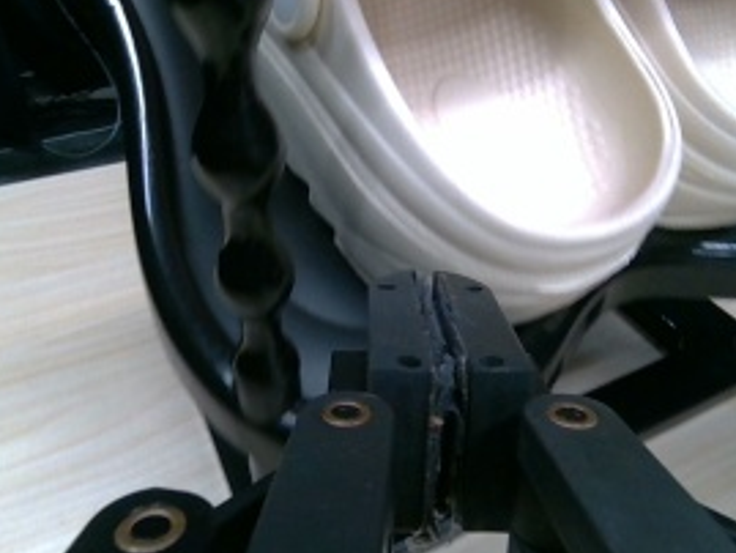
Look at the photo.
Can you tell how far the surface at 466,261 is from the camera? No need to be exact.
approx. 15 cm

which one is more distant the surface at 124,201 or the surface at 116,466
the surface at 124,201

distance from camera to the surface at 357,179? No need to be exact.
approx. 15 cm

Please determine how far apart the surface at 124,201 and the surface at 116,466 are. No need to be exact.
approx. 21 cm

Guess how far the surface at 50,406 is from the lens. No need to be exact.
approx. 28 cm

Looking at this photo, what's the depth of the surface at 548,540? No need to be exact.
approx. 7 cm

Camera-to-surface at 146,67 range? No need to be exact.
approx. 17 cm

